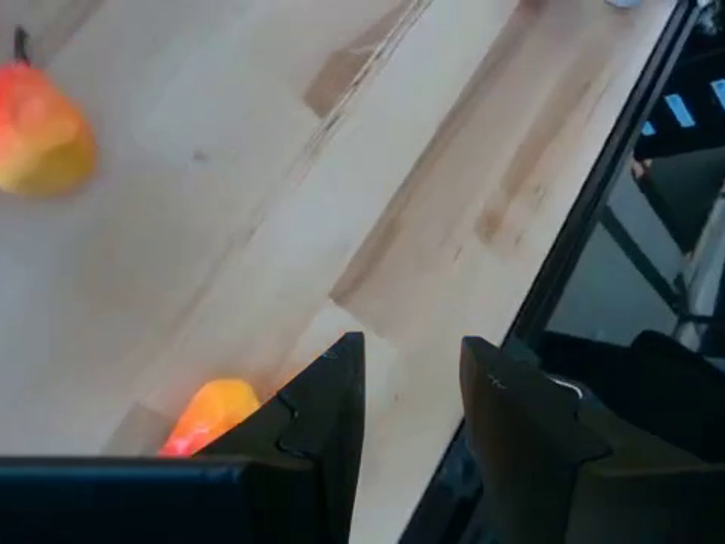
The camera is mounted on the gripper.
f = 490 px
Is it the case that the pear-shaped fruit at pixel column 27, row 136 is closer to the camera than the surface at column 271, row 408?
Nope
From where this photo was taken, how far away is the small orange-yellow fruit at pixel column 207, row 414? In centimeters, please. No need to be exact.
It's roughly 16 cm from the lens.
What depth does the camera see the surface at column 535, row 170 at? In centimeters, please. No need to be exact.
About 26 cm.
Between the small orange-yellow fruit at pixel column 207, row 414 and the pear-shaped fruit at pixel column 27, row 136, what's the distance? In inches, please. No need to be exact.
About 4 in apart.
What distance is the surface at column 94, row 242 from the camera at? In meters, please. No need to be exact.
That's 0.16 m.
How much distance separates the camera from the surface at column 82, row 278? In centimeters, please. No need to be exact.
The camera is 16 cm from the surface at column 82, row 278.
